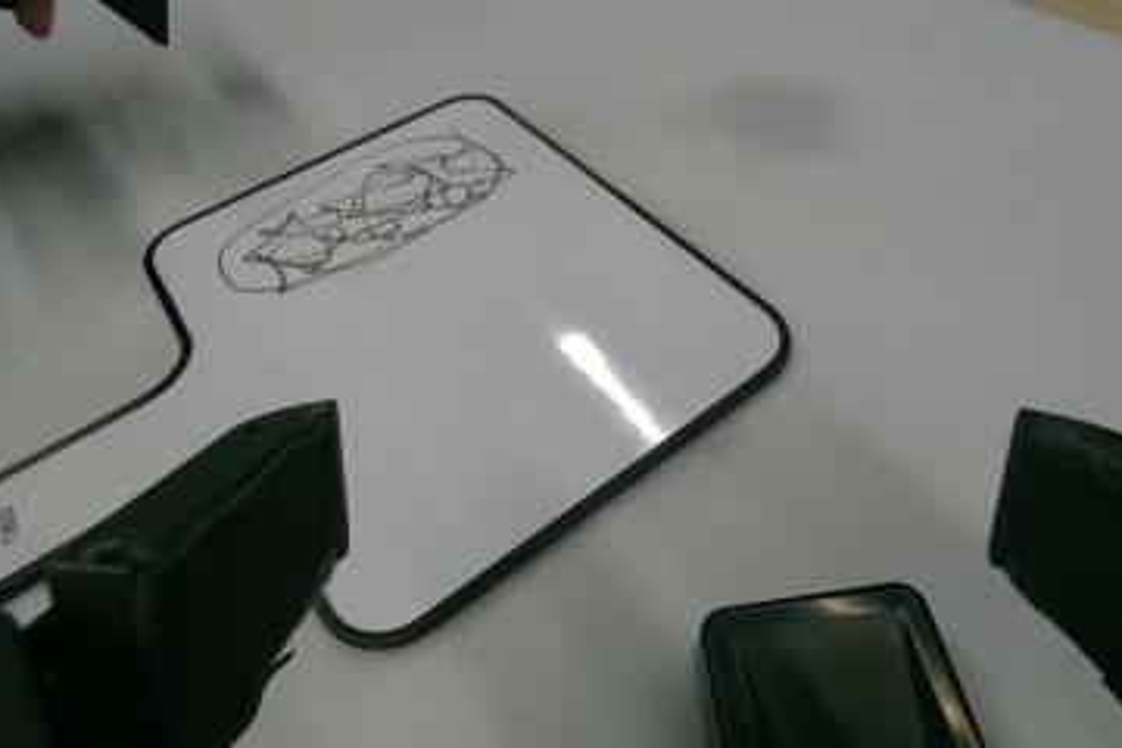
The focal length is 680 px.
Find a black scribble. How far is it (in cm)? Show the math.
Position in the image: (416, 182)
Endpoints: (225, 280), (484, 150)
Span in the image = √((484 − 225)² + (280 − 150)²) = 290 px
Physical span ≈ 11.4 cm
Depth = focal length × physical span ÷ span in the image = 680 × 11.4 ÷ 290 = 26.7 cm
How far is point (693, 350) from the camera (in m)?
0.214
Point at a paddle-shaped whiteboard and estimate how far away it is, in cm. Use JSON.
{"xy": [434, 285], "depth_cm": 24.1}
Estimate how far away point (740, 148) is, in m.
0.283
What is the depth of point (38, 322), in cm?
25.0
